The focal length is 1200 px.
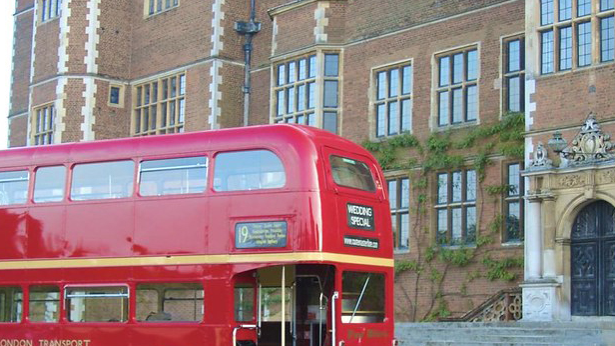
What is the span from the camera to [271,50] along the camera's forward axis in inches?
1308

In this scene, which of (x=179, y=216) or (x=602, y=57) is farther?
(x=602, y=57)

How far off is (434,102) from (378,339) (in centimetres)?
1430

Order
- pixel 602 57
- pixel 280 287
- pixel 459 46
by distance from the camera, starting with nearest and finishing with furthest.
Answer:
pixel 280 287
pixel 602 57
pixel 459 46

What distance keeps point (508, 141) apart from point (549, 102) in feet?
8.97

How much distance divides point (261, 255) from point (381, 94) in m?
16.5

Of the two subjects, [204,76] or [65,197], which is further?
[204,76]

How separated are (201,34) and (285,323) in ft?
68.0

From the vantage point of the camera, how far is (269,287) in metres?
14.3

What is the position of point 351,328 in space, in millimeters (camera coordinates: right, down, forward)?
(515, 1801, 13921)

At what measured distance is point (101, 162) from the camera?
15.2 m

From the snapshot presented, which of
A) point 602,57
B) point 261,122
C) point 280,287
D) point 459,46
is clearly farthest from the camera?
point 261,122

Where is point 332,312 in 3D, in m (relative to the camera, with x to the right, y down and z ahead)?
(0.29, 1.58, 13.63)

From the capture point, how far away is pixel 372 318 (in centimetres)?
1434

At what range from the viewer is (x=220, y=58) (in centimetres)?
3373

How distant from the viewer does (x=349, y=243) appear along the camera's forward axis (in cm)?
1385

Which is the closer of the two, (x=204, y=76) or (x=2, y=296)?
(x=2, y=296)

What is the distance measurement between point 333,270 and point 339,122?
1665 cm

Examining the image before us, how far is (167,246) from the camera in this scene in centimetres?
1440

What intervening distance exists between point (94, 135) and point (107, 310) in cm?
2171

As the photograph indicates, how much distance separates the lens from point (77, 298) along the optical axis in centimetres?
1512

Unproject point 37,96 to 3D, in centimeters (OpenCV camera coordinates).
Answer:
(-843, -238, 3768)

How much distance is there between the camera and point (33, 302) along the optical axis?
610 inches
